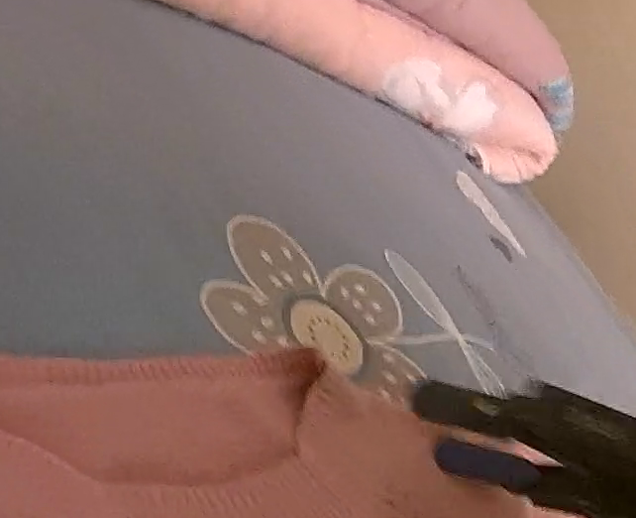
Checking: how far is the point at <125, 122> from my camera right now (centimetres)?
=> Approx. 45.1 centimetres.
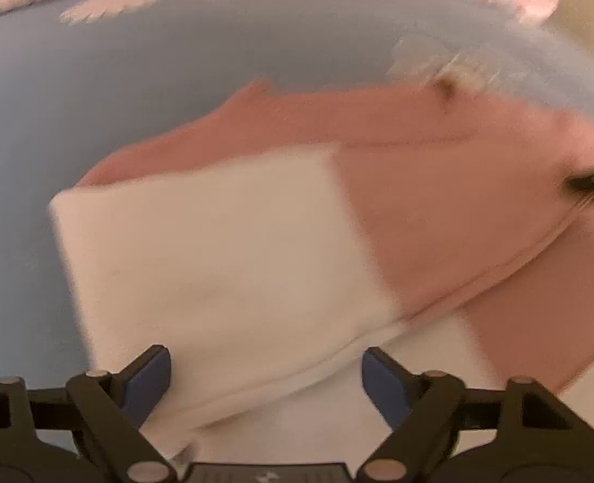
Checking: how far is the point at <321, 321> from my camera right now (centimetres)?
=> Approx. 18.3 centimetres.
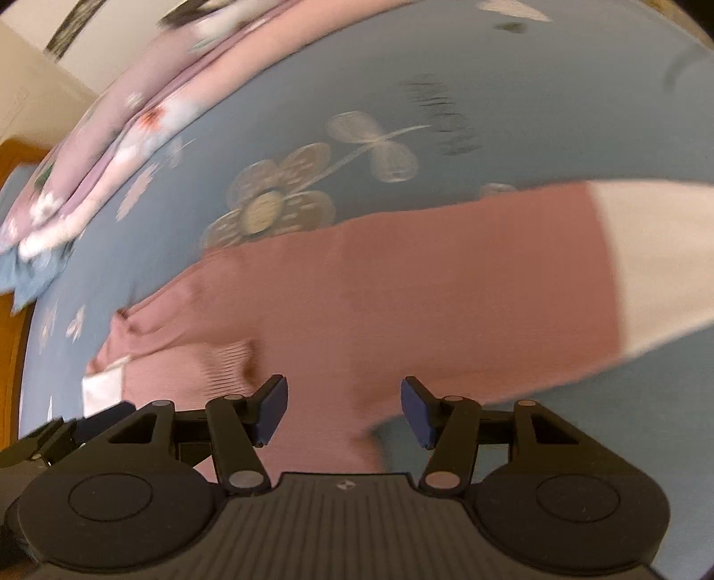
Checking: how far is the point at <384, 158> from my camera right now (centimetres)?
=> Approx. 27.8 centimetres.
